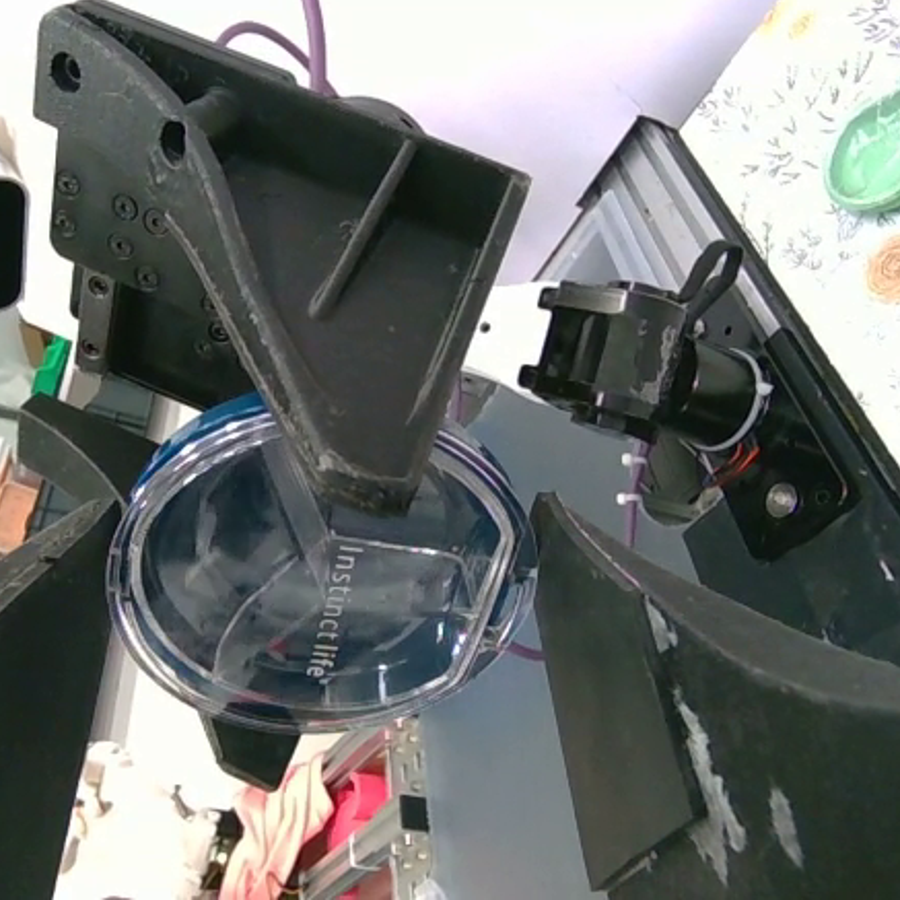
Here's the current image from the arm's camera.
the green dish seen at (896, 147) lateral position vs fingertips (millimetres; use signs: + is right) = 304
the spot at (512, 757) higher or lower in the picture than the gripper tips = lower
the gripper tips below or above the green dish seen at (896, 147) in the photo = below
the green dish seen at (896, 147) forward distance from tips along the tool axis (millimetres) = 311
